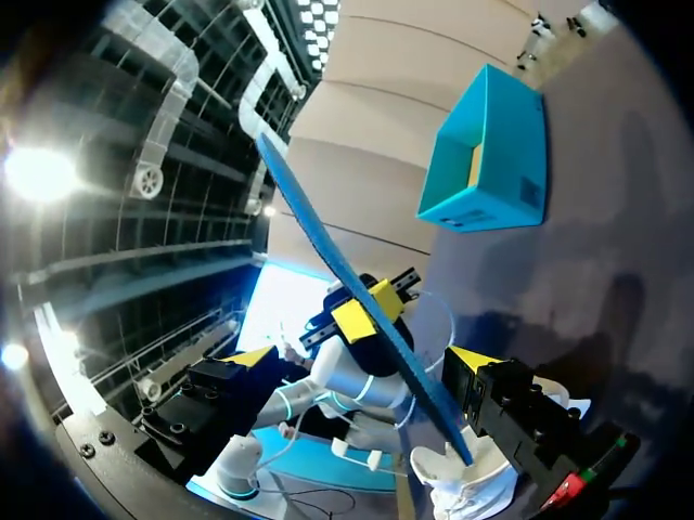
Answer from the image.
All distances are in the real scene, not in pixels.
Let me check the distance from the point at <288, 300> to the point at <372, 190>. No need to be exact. 45 in
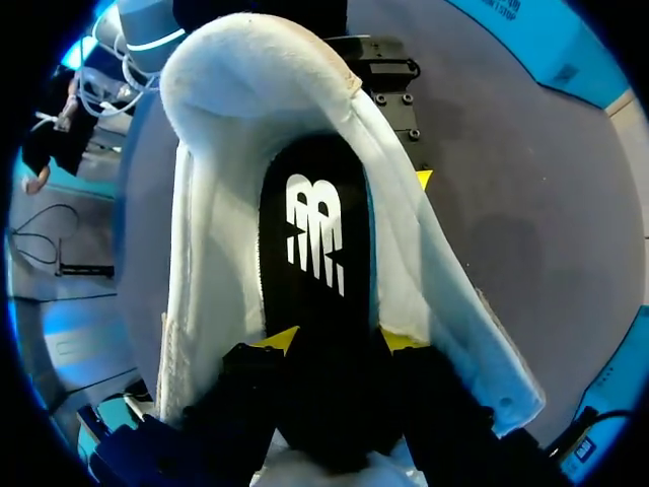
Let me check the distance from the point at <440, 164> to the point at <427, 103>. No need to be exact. 2 in
